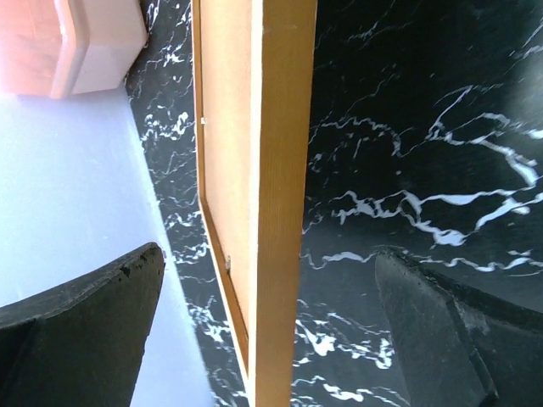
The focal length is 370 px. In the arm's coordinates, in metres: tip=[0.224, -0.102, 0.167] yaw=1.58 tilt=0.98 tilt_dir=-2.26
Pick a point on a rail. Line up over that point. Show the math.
Rail: at (283, 170)
Going straight down, the gripper lands at: (281, 246)
Error right in the picture ≈ -0.001 m
Error up in the picture ≈ 0.032 m
Picture right, in the arm's axes = (cos(yaw), sin(yaw)) = (cos(1.58), sin(1.58)) = (-0.009, 1.000)
Picture up, in the arm's axes = (-sin(yaw), cos(yaw)) = (-1.000, -0.009)
Move = error right × picture right + error up × picture up = -0.001 × (-0.009, 1.000) + 0.032 × (-1.000, -0.009) = (-0.032, -0.001) m
Target = tip + move = (0.224, -0.102) + (-0.032, -0.001) = (0.192, -0.103) m
Distance to move = √((-0.032)² + (-0.001)²) = 0.032 m
Lined up to begin with (within 0.02 m)? 0.032 ≥ 0.02, so no
